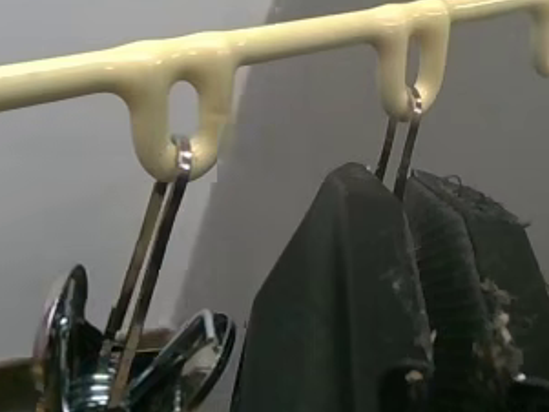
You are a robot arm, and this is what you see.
At what distance from the camera does the spot at <371, 245> appear? Answer in a sentence.
Looking through the camera, the spot at <371, 245> is about 7.5cm away.
The spot at <0, 101> — depth? Answer in a sentence.
The distance from the camera to the spot at <0, 101> is 8.4cm.
Which lies at the greater depth: the spot at <270, 341> or the spot at <548, 30>? Answer in a sentence.
Of the spot at <270, 341> and the spot at <548, 30>, the one with the larger depth is the spot at <548, 30>.
Camera-to-spot at <265, 290> range? Tell me briefly.
The spot at <265, 290> appears at a camera distance of 7.9cm.
What depth would a depth sensor at the camera report for the spot at <453, 239>? Answer in a sentence.
The range from the camera to the spot at <453, 239> is 7.8cm.
the depth at the spot at <303, 394>? Tell me briefly.
From the lens, the spot at <303, 394> is about 6.4cm away.
The spot at <0, 101> is how far from the spot at <303, 394>? Answer in a sentence.
The straight-line distance between the spot at <303, 394> and the spot at <0, 101> is 4.8cm.
